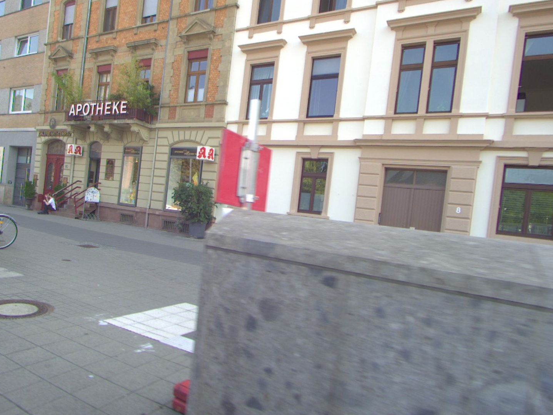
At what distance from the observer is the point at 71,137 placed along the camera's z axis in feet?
63.5

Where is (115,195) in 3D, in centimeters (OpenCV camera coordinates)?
(-785, -54, 1784)

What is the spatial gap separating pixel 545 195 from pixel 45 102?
23053 mm

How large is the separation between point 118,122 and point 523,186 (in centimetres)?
1515

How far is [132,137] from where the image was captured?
57.5ft

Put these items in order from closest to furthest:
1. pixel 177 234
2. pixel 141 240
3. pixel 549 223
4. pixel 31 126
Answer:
pixel 549 223, pixel 141 240, pixel 177 234, pixel 31 126

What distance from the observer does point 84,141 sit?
18944 mm

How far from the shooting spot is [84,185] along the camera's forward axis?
18.9 meters

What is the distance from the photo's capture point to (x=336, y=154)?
13232mm

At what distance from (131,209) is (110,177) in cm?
221

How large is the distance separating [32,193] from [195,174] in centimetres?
1013

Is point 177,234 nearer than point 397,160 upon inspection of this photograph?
No

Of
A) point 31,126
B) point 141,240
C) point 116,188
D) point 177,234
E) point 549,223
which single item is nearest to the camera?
point 549,223

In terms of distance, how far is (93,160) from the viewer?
19291 mm

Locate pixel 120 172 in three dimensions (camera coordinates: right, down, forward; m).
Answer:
(-7.52, -1.63, 17.74)

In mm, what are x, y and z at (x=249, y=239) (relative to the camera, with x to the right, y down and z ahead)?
(-119, 134, 1629)

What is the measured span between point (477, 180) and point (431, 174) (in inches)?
49.2

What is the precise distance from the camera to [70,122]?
708 inches

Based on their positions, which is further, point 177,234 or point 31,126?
point 31,126

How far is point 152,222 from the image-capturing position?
16.5m

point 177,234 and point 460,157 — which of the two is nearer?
point 460,157

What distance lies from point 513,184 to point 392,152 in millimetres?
3297

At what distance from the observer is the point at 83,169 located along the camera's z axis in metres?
19.0
